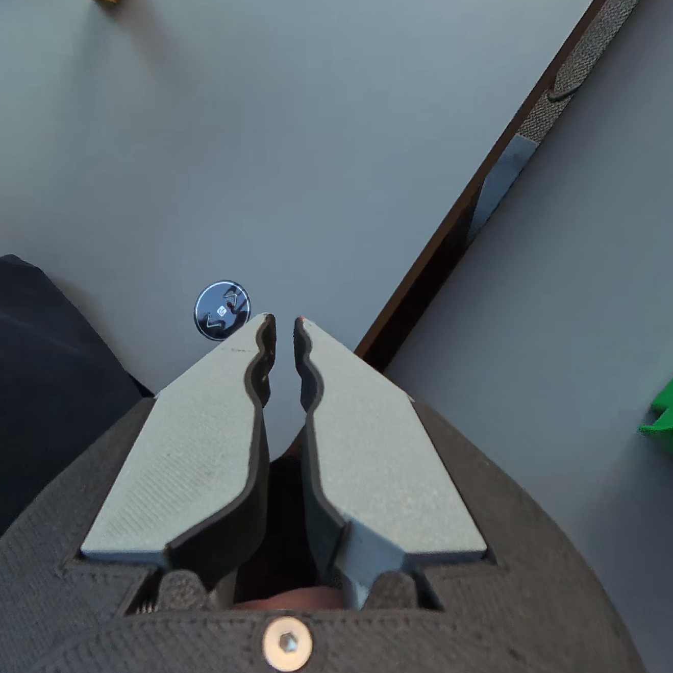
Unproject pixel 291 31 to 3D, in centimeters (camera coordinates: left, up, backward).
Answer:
(3.0, 17.3, -24.6)

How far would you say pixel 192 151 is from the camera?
24.7cm

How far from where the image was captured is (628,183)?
264 millimetres

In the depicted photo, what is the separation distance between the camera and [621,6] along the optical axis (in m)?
0.284

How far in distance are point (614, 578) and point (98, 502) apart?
0.276 m

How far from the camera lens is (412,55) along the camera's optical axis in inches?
9.05

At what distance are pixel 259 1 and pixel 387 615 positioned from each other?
1.027 feet

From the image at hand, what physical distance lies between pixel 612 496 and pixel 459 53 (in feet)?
0.810

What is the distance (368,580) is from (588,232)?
25.8 centimetres

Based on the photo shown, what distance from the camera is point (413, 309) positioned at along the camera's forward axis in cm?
28.0

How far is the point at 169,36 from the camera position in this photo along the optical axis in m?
0.263

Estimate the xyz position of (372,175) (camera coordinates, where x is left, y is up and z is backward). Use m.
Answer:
(-0.015, 0.083, -0.224)

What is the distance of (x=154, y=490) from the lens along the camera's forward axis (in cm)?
6.8

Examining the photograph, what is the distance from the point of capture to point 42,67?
0.280 metres

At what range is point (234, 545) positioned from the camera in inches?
2.63

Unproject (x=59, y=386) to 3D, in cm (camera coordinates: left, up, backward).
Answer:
(15.3, -2.8, -20.3)
